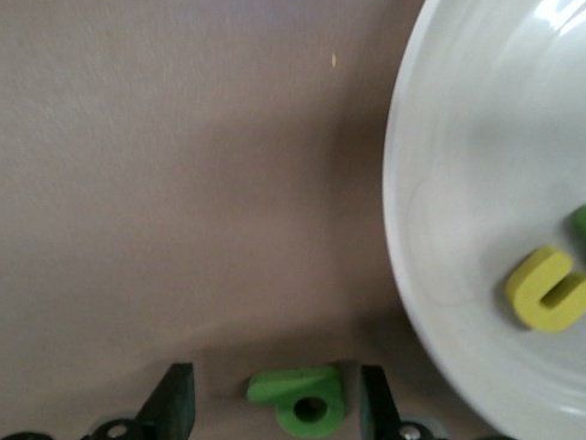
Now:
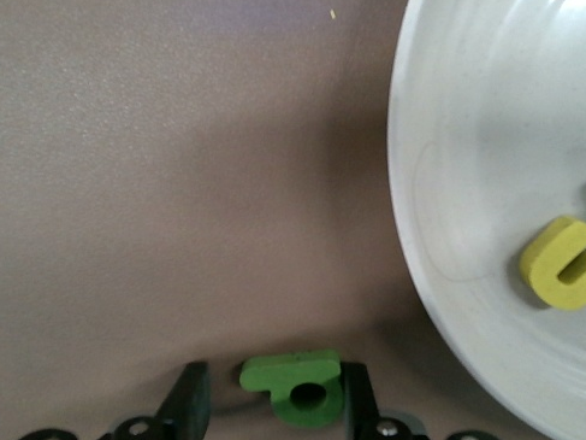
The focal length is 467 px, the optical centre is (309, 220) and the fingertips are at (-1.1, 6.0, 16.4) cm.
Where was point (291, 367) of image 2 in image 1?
[295, 382]
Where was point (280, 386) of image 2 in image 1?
[284, 399]
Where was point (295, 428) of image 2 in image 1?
[298, 438]
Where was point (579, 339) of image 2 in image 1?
[560, 358]
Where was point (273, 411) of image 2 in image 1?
[277, 421]
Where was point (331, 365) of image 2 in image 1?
[332, 382]
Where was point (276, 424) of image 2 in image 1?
[278, 433]
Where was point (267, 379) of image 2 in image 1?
[273, 392]
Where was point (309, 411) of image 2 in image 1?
[312, 423]
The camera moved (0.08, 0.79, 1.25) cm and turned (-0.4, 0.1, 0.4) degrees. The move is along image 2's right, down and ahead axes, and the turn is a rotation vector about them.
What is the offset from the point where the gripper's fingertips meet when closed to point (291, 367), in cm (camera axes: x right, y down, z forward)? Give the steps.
Same point in image 1: (295, 382)
Lens distortion: small
With the camera's turn undone = (295, 382) rotated by (0.4, -0.1, -0.4) degrees = (295, 378)
Parallax in y = 378 - 367 = 11 px
Pixels from centre = 378 - 220 = 158 px
Depth = (focal length · move down - pixels from centre · move ahead) / parallax = (467 · 0.79 - 158 · 1.25) / 11 = (368.93 - 197.5) / 11 = 171.43 / 11 = 15.6 cm
Right of the camera = (x - centre x) · depth / focal length = (291 - 309) · 15.6 / 467 = -0.6 cm
Down from the camera = (y - centre y) · depth / focal length = (367 - 220) · 15.6 / 467 = 4.9 cm
From the fingertips = (right, down, depth) - fingertips = (-0.6, 4.9, 15.6) - (-1.1, 6.0, 16.4) = (0.5, -1.1, -0.8) cm
Is that point where the fingertips would close? maybe
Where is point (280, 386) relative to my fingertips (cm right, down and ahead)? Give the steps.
Same point in image 1: (284, 399)
Lens distortion: small
With the camera's turn undone = (284, 399) rotated by (0.4, -0.1, -0.4) degrees = (284, 395)
Parallax in y = 395 - 386 = 9 px, too small to triangulate
Estimated depth ≈ 14.7 cm
Right of the camera = (x - centre x) · depth / focal length = (280 - 309) · 14.7 / 467 = -0.9 cm
Down from the camera = (y - centre y) · depth / focal length = (386 - 220) · 14.7 / 467 = 5.2 cm
From the fingertips = (right, down, depth) - fingertips = (-0.9, 5.2, 14.7) - (-1.1, 6.0, 16.4) = (0.2, -0.8, -1.7) cm
Is that point where the fingertips would close? yes
